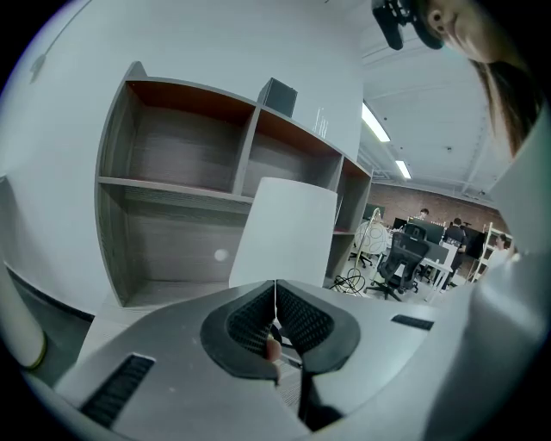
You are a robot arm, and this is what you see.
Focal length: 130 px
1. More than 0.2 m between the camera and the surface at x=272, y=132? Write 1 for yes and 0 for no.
1
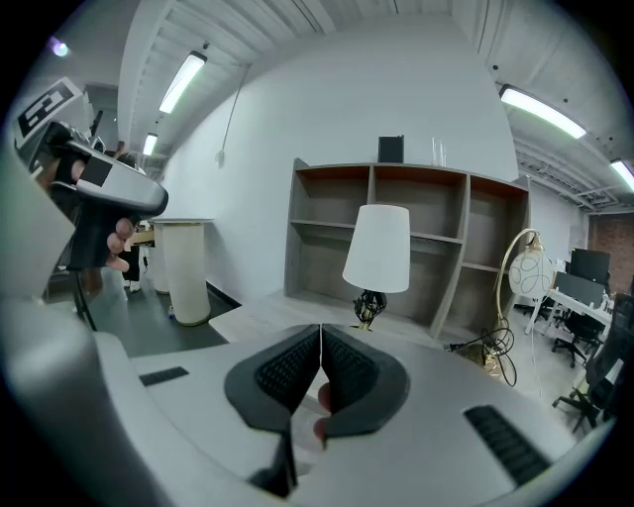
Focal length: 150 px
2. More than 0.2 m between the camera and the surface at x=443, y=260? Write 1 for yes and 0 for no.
1
